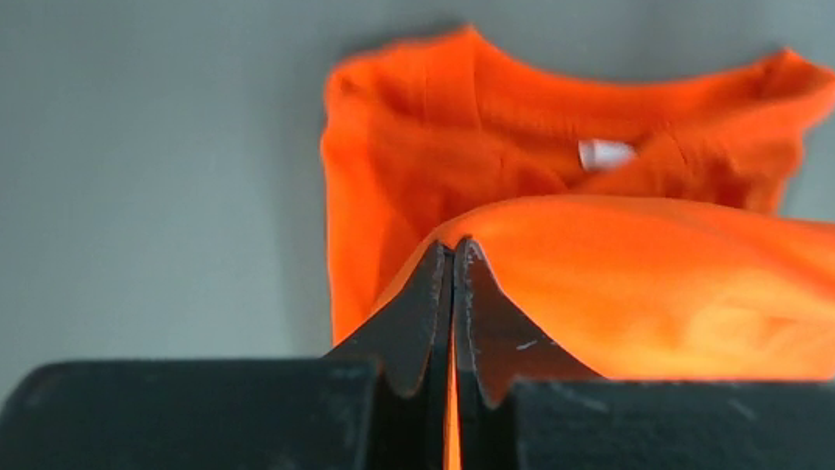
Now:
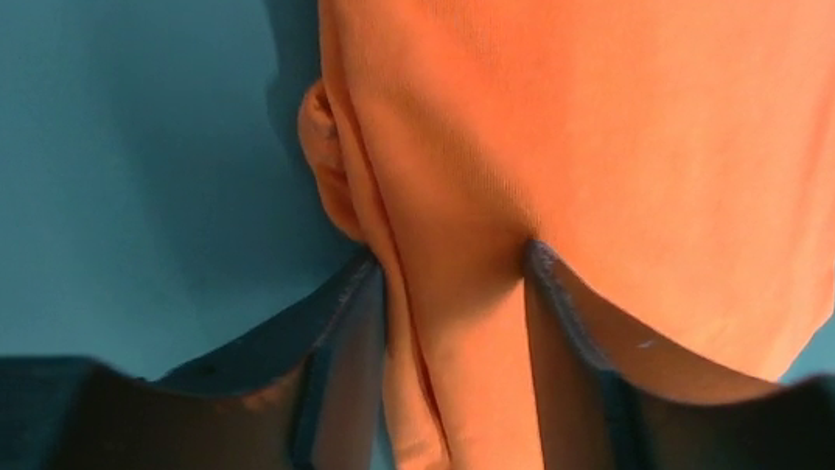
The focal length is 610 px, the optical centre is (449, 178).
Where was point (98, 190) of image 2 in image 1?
[196, 10]
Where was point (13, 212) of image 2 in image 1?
[149, 5]
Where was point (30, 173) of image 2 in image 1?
out of view
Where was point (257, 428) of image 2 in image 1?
on the gripper
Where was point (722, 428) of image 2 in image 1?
on the gripper
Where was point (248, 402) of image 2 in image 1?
on the gripper
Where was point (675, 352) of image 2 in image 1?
on the gripper
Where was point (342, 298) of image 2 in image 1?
on the gripper
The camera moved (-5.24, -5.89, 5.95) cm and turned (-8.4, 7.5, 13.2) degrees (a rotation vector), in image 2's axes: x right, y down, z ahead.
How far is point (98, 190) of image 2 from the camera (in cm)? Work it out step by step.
In image 1: (196, 10)
Lens distortion: small
Without the rotation = (196, 10) rotated by (8.4, -7.5, -13.2) degrees = (34, -25)
Disparity in y = -25 − 190 = -215 px
Pixels from centre = -25 − 178 = -203 px
Depth = (focal length × move down − pixels from centre × move ahead) ÷ disparity = (610 × (-5.89) − (-203) × 5.95) ÷ (-215) = (-3592.9 − (-1207.85)) ÷ (-215) = -2385.05 ÷ (-215) = 11.1 cm
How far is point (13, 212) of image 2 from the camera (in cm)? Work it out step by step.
In image 1: (149, 5)
Lens distortion: small
Without the rotation = (149, 5) rotated by (8.4, -7.5, -13.2) degrees = (-23, -20)
Disparity in y = -20 − 212 = -232 px
Pixels from centre = -20 − 178 = -198 px
Depth = (focal length × move down − pixels from centre × move ahead) ÷ disparity = (610 × (-5.89) − (-198) × 5.95) ÷ (-232) = (-3592.9 − (-1178.1)) ÷ (-232) = -2414.8 ÷ (-232) = 10.4 cm
